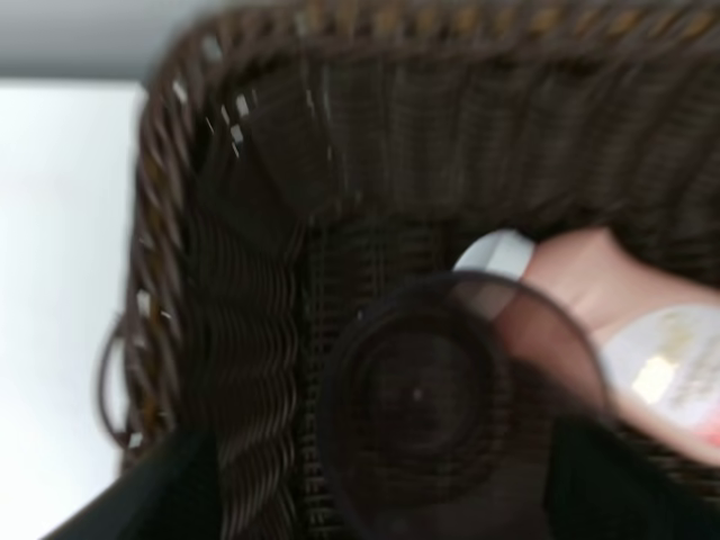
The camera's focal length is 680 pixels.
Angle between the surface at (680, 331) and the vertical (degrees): 84 degrees
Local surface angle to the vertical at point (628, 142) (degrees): 20 degrees
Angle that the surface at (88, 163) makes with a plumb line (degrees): 90 degrees
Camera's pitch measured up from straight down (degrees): 6 degrees
